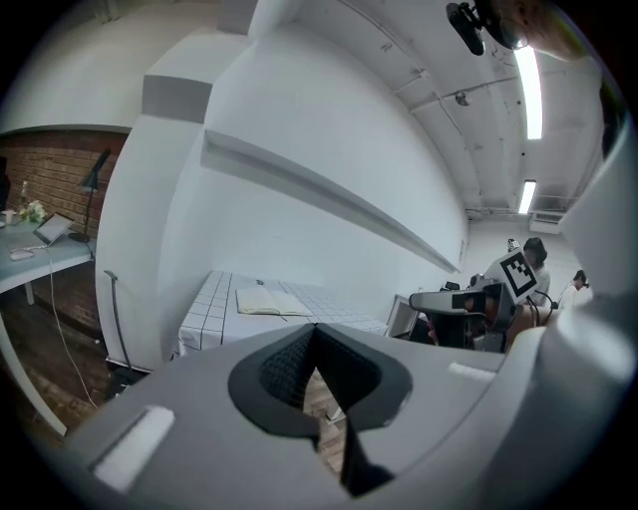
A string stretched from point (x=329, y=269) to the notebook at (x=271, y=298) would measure 62 centimeters.
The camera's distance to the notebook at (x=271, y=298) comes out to 62 centimeters.
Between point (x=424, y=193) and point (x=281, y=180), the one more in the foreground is point (x=281, y=180).
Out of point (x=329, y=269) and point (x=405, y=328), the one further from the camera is point (x=405, y=328).
